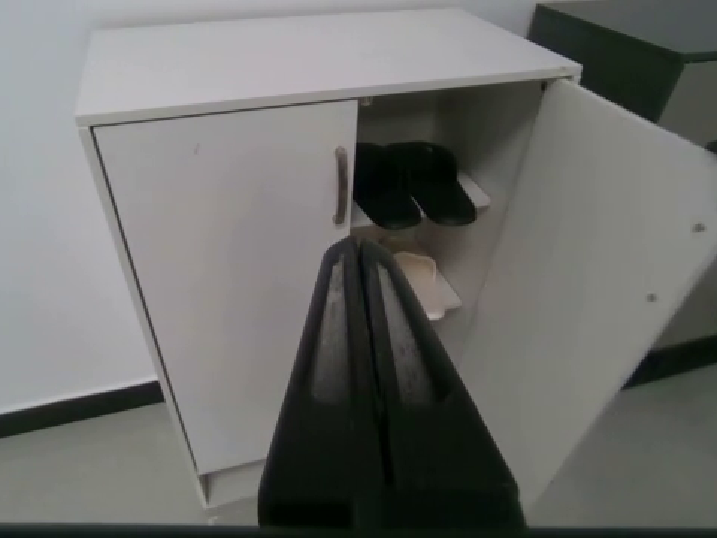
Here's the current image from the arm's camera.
<question>Are the camera and the surface at (48, 331) separated by more than 1000 mm?</question>
<answer>no</answer>
<question>Checking: how far is the black slippers at (417, 183) from my camera right now? Tell me briefly.</question>
<answer>The black slippers at (417, 183) appears at a camera distance of 676 mm.</answer>
<question>depth from camera for the cream slippers at (429, 281)
Tell me briefly.</question>
<answer>The range from the camera to the cream slippers at (429, 281) is 814 mm.</answer>
<question>Guess how far the surface at (616, 495) is from the lens. Tell me briefly.</question>
<answer>The surface at (616, 495) has a depth from the camera of 961 mm.</answer>
<question>If I'm looking through this camera, how far away is the surface at (616, 24)? Tell me briefly.</question>
<answer>The range from the camera to the surface at (616, 24) is 658 mm.</answer>
